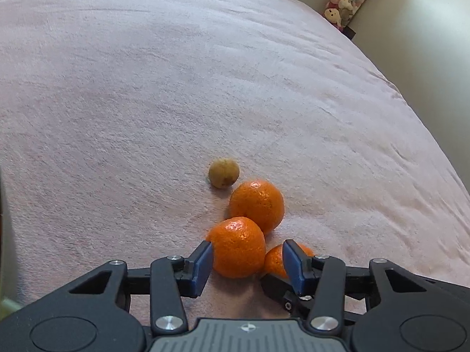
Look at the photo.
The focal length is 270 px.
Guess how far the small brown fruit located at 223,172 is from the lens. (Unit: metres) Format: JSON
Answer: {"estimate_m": 0.232}
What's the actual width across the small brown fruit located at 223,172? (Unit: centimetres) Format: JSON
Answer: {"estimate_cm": 2.8}
